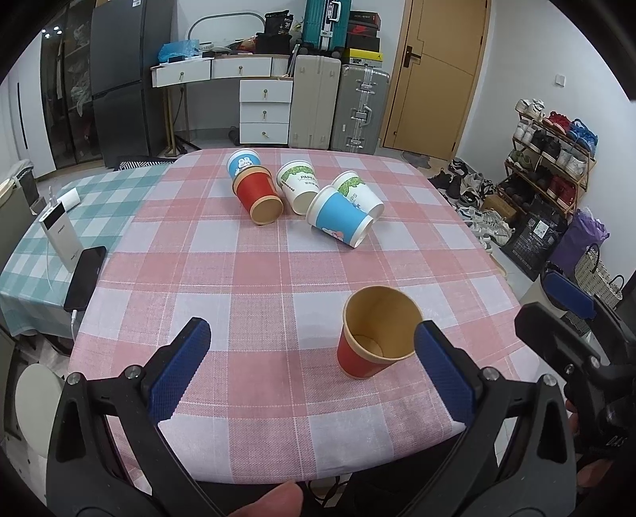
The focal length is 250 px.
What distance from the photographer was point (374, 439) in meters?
0.180

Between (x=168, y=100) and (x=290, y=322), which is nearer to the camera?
(x=290, y=322)

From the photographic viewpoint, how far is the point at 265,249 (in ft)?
1.162

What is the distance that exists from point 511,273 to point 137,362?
5.383 feet

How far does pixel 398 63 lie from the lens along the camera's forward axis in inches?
64.49

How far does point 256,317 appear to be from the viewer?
0.892ft

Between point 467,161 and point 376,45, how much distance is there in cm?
168.0

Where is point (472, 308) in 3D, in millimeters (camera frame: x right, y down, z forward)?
(249, 91, 312)

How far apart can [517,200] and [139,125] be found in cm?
284.9

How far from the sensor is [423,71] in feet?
5.528

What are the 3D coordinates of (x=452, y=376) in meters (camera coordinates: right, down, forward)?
(0.053, 0.048, 0.071)

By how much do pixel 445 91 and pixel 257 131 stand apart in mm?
1933

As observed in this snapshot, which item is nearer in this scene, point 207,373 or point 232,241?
point 207,373

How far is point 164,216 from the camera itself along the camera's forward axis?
1.252ft

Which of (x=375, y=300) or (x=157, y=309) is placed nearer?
(x=375, y=300)

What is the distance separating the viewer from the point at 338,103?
4.805ft

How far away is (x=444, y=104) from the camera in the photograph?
6.336 feet

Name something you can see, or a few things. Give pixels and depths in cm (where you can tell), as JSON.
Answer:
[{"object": "power bank", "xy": [59, 235]}, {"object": "black phone", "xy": [85, 276]}, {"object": "shoe rack", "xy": [552, 155]}, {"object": "red paper cup", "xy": [378, 331], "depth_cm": 24.8}, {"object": "pink checked table", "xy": [258, 286], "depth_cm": 30.4}]
